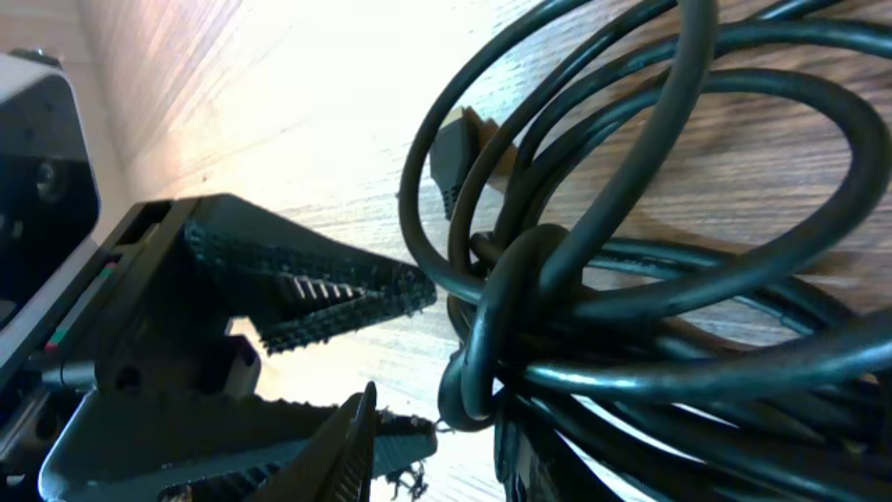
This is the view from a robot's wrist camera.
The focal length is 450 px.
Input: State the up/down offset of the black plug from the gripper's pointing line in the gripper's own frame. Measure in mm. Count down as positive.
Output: -37
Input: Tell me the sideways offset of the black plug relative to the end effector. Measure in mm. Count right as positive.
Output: 5
